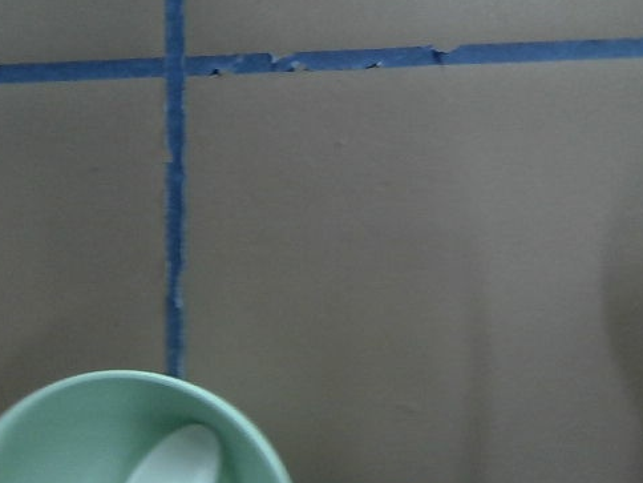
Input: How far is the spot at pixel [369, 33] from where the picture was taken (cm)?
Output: Roughly 29.9 cm.
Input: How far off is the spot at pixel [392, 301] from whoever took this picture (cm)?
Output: Maybe 28.6 cm.
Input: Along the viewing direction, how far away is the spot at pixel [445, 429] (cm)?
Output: Somewhere near 27.8 cm.
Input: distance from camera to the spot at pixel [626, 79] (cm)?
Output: It's about 28.7 cm away.
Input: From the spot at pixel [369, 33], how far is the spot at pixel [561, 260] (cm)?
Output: Looks like 14.2 cm.
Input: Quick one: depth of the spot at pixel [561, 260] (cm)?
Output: Its depth is about 28.1 cm.
